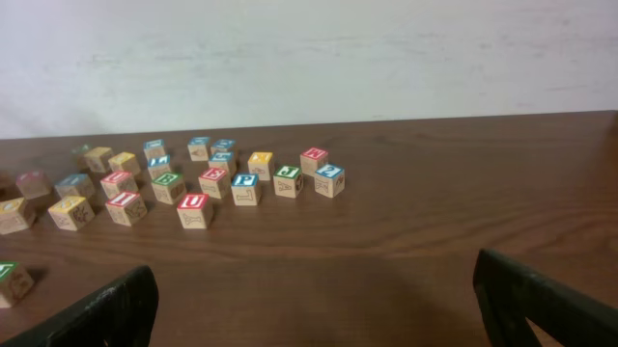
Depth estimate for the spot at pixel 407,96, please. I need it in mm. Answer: 590 mm
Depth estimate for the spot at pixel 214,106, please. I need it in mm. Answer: 612 mm
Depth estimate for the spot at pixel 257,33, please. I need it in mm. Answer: 539 mm
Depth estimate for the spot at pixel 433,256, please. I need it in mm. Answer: 314 mm
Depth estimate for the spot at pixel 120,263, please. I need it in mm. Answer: 334 mm
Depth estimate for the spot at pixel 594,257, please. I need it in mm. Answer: 300 mm
